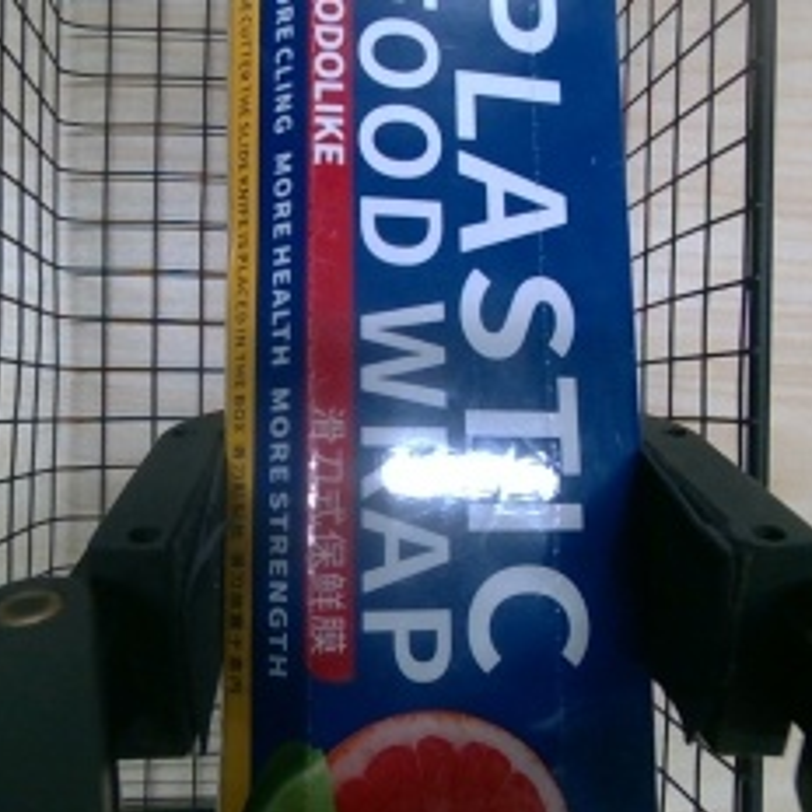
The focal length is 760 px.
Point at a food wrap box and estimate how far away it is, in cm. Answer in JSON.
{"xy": [439, 712], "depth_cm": 7.8}
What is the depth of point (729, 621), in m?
0.072
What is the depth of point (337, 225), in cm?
8.6
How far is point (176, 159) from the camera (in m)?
0.203
